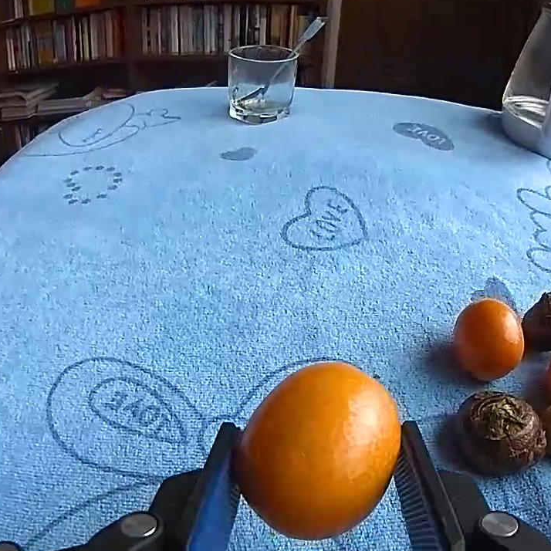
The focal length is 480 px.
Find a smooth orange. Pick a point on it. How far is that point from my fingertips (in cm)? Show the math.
Where the fingertips would meet: at (317, 436), depth: about 13.1 cm
Smooth orange: at (488, 338), depth: about 21.3 cm
Ahead = object depth - fingertip depth = 21.3 - 13.1 = 8.2 cm
Right of the fingertips: about 8.0 cm
Down from the fingertips: about -2.3 cm
Straight-line distance = sqrt(ahead^2 + right^2 + down^2) = sqrt(8.2^2 + 8.0^2 + (-2.3)^2) = 11.7 cm
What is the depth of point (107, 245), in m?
0.28
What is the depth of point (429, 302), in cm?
27.1
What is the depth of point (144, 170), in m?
0.36
